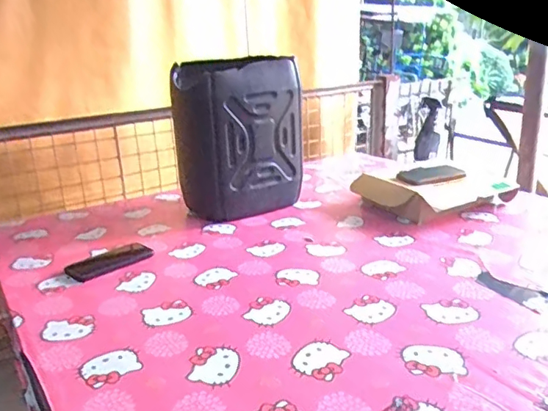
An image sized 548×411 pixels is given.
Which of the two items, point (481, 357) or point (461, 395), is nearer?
point (461, 395)

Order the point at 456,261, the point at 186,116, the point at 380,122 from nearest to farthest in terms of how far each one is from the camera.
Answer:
1. the point at 456,261
2. the point at 186,116
3. the point at 380,122

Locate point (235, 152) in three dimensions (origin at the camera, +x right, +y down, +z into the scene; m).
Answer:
(-0.088, -0.122, 1.213)

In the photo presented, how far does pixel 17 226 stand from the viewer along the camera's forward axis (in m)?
1.33

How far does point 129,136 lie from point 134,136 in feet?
0.05

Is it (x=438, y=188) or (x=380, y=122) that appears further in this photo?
(x=380, y=122)

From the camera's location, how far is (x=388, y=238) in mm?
1145

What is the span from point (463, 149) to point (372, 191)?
129.1cm

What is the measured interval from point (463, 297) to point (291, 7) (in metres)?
1.47

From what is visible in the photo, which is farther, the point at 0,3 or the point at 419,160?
the point at 419,160

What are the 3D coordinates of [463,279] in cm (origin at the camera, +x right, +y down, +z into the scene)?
(34.0, 13.2, 94.7)

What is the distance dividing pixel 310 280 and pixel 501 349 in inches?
13.81

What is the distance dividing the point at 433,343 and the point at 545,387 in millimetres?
154

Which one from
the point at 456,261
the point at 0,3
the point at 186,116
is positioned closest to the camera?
the point at 456,261

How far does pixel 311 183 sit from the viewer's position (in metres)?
1.56

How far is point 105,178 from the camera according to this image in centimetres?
149.1

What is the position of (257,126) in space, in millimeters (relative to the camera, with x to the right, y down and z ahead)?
(-39, -184, 1234)

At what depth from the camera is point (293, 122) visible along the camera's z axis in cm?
130.8

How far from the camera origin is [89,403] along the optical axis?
0.67 metres

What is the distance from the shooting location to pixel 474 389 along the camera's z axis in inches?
26.19

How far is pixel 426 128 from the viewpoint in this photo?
2161 millimetres

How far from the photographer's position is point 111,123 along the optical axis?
1.48 meters

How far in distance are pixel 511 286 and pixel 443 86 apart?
5.124ft
